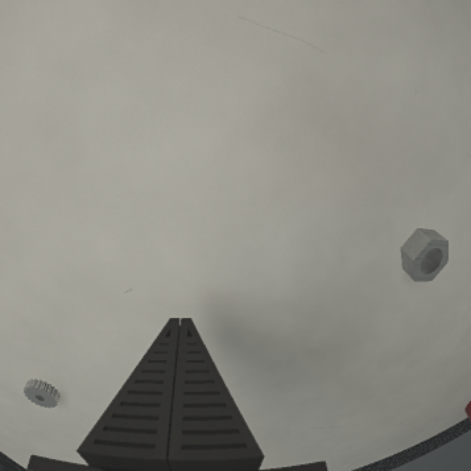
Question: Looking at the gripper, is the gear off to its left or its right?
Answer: Left

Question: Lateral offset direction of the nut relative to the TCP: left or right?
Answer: Right

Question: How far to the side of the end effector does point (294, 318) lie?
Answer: 6.1 cm right

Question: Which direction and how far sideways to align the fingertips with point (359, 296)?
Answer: 9.9 cm right

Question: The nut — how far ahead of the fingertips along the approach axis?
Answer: 2.0 cm

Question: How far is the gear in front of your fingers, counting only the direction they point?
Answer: 1.6 cm

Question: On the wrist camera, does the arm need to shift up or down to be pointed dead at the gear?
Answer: Down

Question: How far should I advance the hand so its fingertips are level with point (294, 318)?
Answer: 2.9 cm

